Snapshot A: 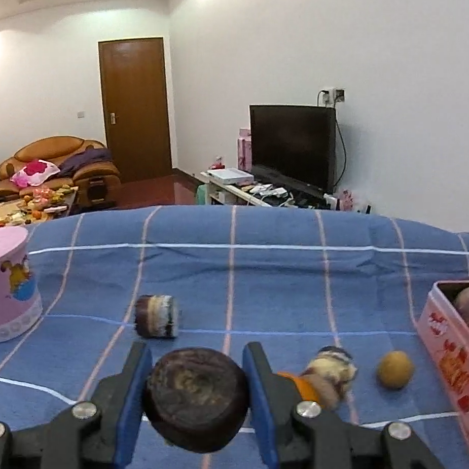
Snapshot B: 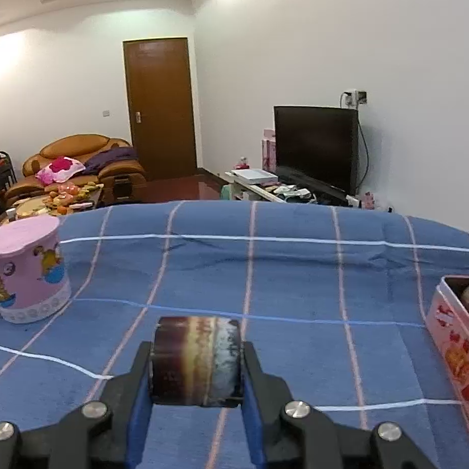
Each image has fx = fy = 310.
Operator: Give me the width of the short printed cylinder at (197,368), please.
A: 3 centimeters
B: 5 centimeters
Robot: A
